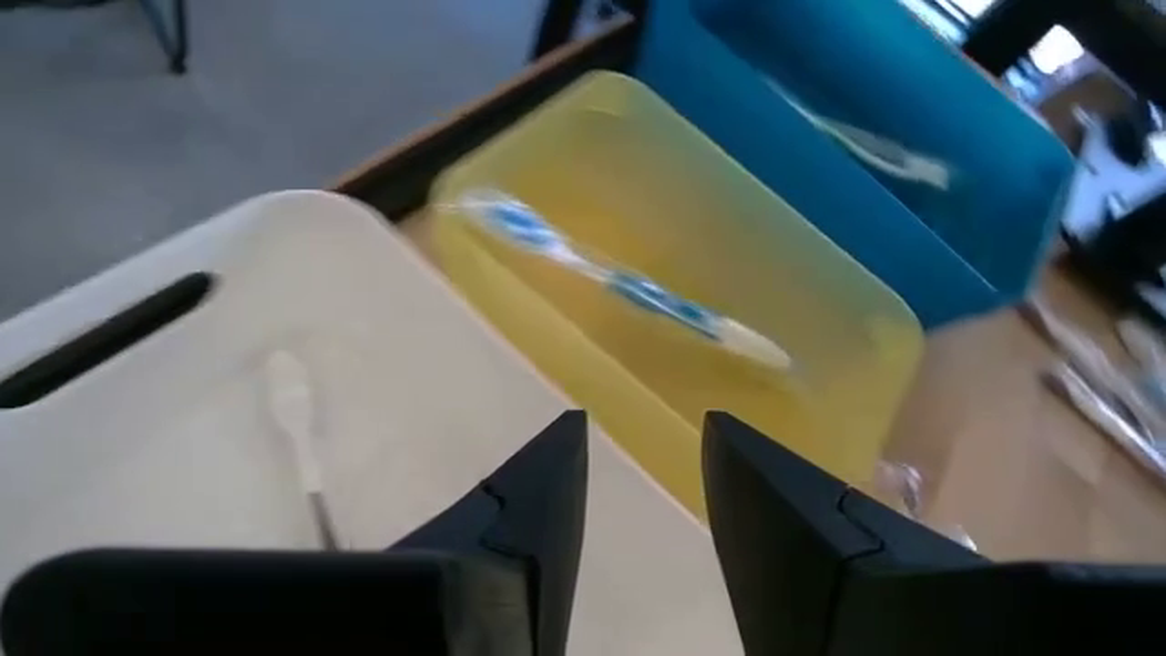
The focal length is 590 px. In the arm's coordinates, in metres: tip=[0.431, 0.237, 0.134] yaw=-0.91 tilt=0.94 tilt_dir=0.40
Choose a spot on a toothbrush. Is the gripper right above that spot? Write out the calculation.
Toothbrush: at (507, 219)
Where the gripper would land: (497, 561)
Offset right in the picture: about -0.019 m
Offset up in the picture: about 0.103 m
Picture right, in the arm's axes = (cos(yaw), sin(yaw)) = (cos(-0.91), sin(-0.91)) = (0.614, -0.790)
Picture up, in the arm's axes = (-sin(yaw), cos(yaw)) = (0.790, 0.614)
Move = offset right * picture right + offset up * picture up = -0.019 * (0.614, -0.790) + 0.103 * (0.790, 0.614) = (0.070, 0.078) m
New position = tip + move = (0.431, 0.237) + (0.070, 0.078) = (0.501, 0.315) m
Distance to move = sqrt(0.070^2 + 0.078^2) = 0.105 m
Lined up (within 0.02 m)? 0.105 >= 0.02, so no
